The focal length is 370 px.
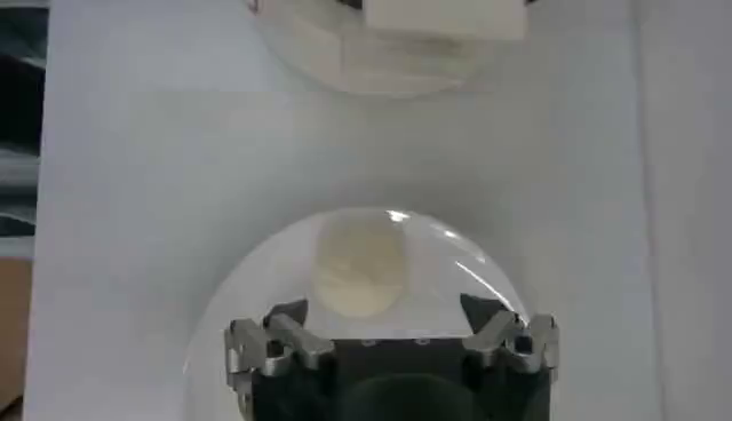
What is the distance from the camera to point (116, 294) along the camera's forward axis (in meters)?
0.33

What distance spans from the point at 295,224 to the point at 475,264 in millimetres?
167

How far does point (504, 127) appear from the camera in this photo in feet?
1.25

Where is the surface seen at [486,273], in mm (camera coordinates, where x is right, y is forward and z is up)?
(109, 345, -54)

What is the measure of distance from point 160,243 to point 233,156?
0.335 feet

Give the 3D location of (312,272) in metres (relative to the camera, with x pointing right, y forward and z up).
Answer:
(-0.050, 0.335, -0.051)

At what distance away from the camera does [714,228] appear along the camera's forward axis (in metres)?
0.33

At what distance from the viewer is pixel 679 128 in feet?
1.19

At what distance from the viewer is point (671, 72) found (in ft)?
1.22

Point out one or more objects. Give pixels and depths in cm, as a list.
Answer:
- baozi [359,269]: 34.1 cm

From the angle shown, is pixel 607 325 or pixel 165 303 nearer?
pixel 165 303

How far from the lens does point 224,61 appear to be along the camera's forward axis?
35.8 cm

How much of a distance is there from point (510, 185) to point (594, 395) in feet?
0.73

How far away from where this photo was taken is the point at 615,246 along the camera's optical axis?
382 mm

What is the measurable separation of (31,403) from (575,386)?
1.603 feet

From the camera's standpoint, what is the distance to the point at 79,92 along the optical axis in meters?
0.34

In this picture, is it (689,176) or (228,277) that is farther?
(689,176)
